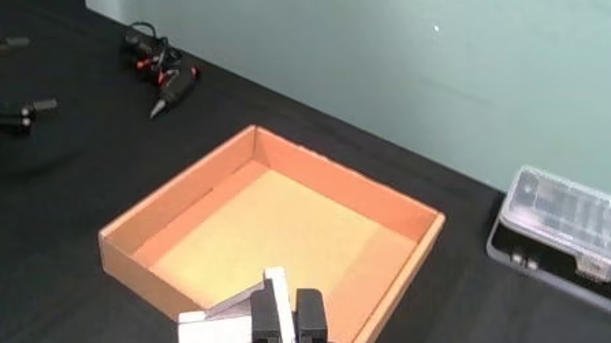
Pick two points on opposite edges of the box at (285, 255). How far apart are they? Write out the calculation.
True size ≈ 20.3 cm
Edges: (153, 193), (393, 306)
Size in the image = √((393 - 153)² + (306 - 193)²) = 265 px
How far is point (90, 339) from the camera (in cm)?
37.1
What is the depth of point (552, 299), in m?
0.43
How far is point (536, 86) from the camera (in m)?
0.74
